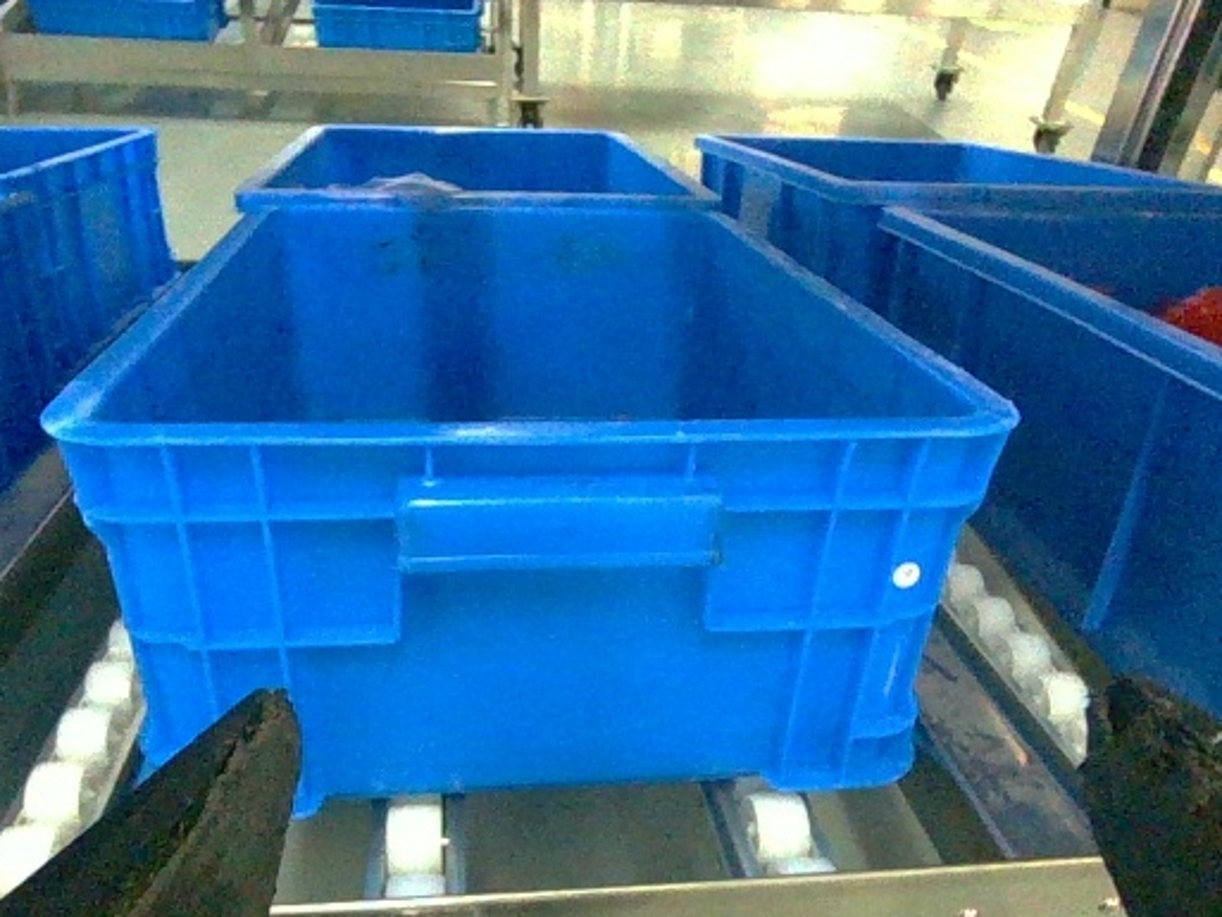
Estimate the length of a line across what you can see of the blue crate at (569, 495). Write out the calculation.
Physical size ≈ 30.0 cm
Opposite edges: (86, 520), (986, 475)
Size in the image = √((986 - 86)² + (520 - 475)²) = 901 px
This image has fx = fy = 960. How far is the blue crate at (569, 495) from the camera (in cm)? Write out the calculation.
Distance = focal length × physical size / size in the image = 960 × 30.0 / 901 = 32.0 cm
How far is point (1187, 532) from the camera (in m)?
0.43
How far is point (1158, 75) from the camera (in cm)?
93.3
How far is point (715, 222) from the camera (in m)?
0.67
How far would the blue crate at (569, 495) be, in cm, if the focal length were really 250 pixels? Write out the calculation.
Distance = focal length × physical size / size in the image = 250 × 30.0 / 901 = 8.3 cm
